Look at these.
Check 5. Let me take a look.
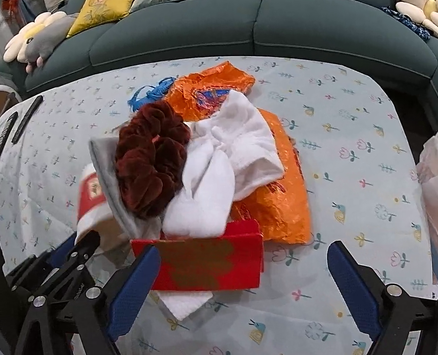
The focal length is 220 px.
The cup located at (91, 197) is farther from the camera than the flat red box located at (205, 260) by 57 mm.
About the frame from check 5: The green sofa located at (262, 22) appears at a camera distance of 574 mm.
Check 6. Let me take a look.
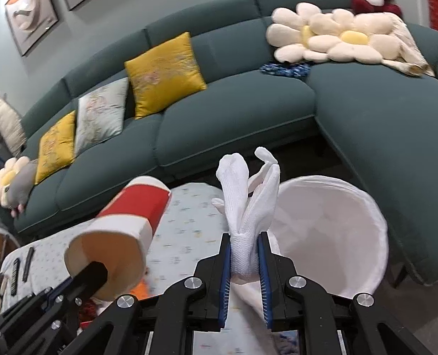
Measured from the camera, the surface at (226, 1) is 1057 mm away.
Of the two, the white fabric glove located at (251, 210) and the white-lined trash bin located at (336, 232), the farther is the white-lined trash bin.
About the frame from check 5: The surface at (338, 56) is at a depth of 561 mm.
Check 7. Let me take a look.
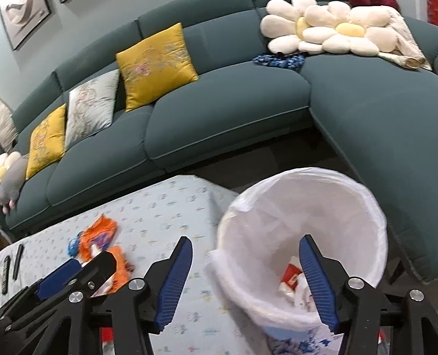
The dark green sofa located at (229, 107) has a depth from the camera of 806 mm.
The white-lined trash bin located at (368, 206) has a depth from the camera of 277 mm.
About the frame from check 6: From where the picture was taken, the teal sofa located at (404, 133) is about 446 mm away.
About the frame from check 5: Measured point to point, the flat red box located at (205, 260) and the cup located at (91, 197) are 138 mm apart.
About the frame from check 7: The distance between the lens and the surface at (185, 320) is 279 mm.
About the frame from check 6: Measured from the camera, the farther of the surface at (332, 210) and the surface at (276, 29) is the surface at (276, 29).
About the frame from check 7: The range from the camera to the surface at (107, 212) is 516 mm.
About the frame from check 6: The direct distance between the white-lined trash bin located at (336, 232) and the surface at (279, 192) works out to 168 mm.
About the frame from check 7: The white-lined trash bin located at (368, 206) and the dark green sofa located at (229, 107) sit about 640 mm from each other.
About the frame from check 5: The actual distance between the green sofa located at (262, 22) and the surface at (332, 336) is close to 778 mm.
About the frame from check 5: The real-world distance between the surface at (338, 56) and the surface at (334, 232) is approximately 652 mm.
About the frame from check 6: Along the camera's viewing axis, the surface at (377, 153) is 470 mm out.
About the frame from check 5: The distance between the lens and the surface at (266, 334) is 147 mm.
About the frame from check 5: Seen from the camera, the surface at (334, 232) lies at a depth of 179 mm.
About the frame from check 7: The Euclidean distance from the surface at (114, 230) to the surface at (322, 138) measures 1039 mm.
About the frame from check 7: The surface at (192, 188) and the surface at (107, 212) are 244 mm apart.
